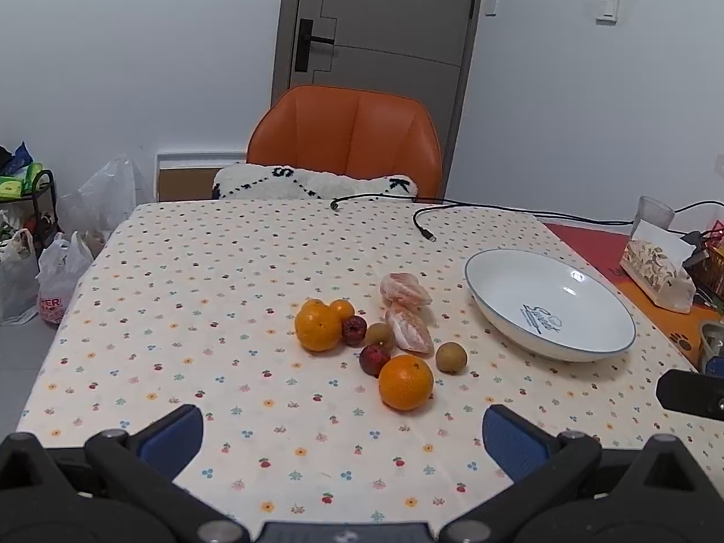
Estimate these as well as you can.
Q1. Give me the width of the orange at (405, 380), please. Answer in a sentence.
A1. The width across the orange at (405, 380) works out to 40 millimeters.

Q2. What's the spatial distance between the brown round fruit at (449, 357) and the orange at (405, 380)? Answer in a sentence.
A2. Measured in 3D, the distance from the brown round fruit at (449, 357) to the orange at (405, 380) is 66 millimeters.

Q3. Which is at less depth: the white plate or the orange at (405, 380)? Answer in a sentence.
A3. Of the white plate and the orange at (405, 380), the one in front from the camera's view is the orange.

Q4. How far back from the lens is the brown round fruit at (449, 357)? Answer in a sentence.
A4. The camera sees the brown round fruit at (449, 357) at a depth of 349 millimeters.

